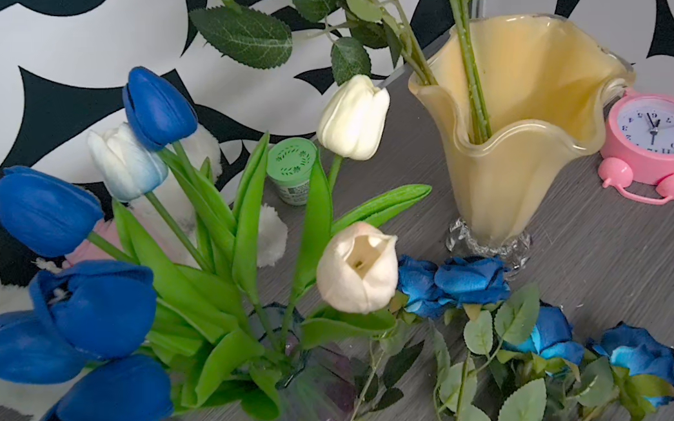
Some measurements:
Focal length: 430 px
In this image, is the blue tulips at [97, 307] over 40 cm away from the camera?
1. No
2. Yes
1
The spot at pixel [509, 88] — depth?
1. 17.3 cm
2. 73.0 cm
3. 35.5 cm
3
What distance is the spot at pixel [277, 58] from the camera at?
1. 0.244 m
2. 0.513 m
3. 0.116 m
1
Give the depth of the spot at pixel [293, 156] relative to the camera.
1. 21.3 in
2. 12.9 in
1
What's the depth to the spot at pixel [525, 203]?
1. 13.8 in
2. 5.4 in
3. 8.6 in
1
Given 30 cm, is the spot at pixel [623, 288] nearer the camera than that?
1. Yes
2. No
2
